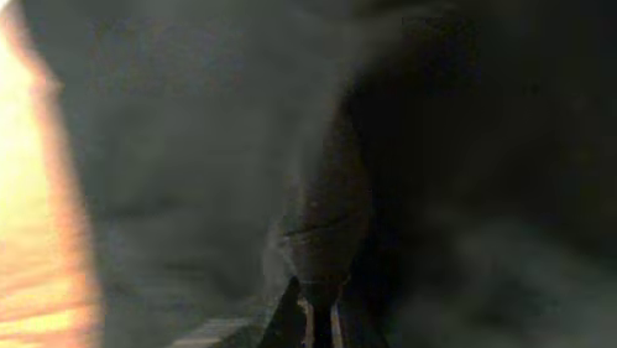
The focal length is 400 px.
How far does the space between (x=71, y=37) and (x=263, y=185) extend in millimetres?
162

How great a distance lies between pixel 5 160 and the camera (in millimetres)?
374

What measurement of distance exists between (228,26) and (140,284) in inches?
7.20

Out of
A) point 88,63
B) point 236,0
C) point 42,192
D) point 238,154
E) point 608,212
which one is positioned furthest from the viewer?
point 42,192

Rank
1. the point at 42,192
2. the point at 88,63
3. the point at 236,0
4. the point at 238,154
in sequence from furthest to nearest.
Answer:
1. the point at 42,192
2. the point at 88,63
3. the point at 238,154
4. the point at 236,0

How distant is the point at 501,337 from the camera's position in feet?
0.623

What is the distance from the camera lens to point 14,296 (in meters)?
0.354

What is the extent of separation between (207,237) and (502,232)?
0.173 meters

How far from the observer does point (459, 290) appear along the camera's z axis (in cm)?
19.2

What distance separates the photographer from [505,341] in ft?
0.622

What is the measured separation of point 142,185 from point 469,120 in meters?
0.203

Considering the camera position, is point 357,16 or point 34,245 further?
point 34,245

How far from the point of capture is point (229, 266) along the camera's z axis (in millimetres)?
259

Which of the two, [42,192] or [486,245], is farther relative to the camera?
[42,192]

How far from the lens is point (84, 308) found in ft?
1.015

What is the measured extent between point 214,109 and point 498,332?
19.2cm

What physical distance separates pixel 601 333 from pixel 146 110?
272 mm

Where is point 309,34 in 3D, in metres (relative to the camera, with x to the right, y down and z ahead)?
(0.001, -0.074, 0.210)

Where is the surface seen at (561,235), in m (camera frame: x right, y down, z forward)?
(0.118, 0.029, 0.183)

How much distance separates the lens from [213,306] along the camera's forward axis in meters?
0.265

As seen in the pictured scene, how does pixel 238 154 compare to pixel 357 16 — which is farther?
pixel 238 154

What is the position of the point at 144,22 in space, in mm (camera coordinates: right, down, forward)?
(-99, -91, 241)

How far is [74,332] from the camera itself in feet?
1.028
